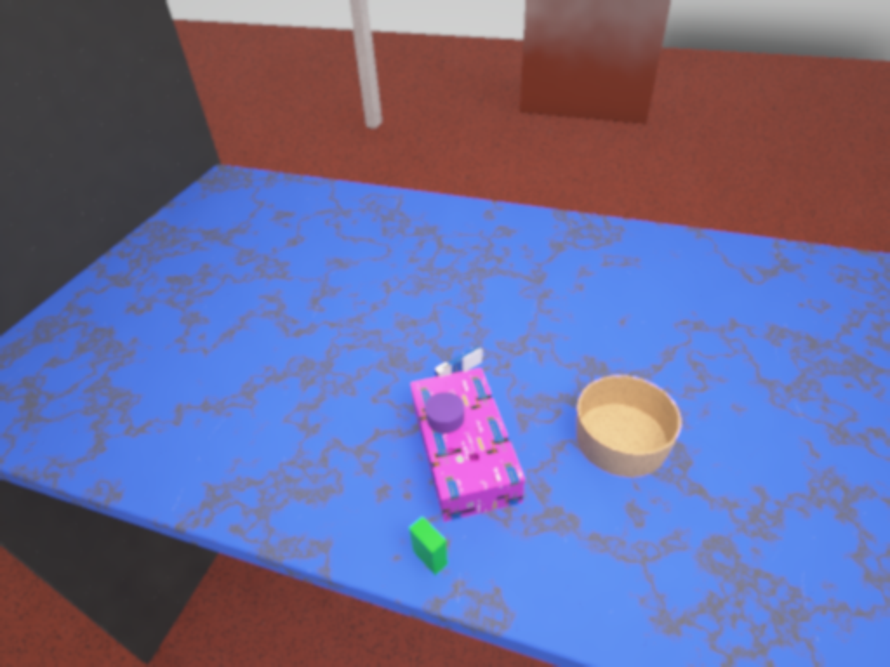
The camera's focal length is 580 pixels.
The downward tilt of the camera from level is 43°.
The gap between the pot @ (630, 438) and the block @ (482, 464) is 9cm.
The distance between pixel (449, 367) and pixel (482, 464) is 17cm.
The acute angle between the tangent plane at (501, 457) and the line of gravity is 90°.
